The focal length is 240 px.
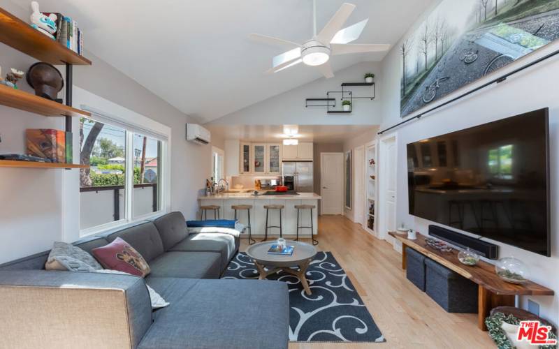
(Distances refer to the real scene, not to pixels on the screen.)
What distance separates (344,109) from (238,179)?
4.05 m

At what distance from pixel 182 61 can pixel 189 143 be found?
189 cm

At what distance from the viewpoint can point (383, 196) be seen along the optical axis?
187 inches

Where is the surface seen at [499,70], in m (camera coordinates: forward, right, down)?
(2.20, 2.02, -0.95)

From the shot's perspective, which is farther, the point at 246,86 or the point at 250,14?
the point at 246,86

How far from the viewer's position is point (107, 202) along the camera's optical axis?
9.70ft

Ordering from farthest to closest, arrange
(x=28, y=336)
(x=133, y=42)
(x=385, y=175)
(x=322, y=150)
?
(x=322, y=150)
(x=385, y=175)
(x=133, y=42)
(x=28, y=336)

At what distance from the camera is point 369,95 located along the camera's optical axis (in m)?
4.78

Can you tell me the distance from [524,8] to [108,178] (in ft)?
13.9

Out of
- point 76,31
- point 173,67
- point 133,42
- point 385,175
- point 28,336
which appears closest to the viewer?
point 28,336

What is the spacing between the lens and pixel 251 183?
24.7 feet

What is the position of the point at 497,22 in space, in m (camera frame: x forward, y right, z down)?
(2.22, 2.01, -1.41)

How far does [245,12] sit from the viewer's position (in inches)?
94.9

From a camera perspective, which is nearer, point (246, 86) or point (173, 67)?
point (173, 67)

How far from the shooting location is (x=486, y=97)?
2.34m

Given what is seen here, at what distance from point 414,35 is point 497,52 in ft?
5.54

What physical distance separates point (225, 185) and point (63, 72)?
4.91 metres

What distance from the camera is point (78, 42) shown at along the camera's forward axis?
173cm

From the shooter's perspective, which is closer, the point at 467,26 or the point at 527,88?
the point at 527,88

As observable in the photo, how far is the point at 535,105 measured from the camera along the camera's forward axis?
1.88m

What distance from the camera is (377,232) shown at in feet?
16.4

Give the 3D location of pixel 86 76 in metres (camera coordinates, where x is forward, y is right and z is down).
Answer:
(2.12, -1.71, -0.87)

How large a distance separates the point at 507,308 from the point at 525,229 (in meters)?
0.69
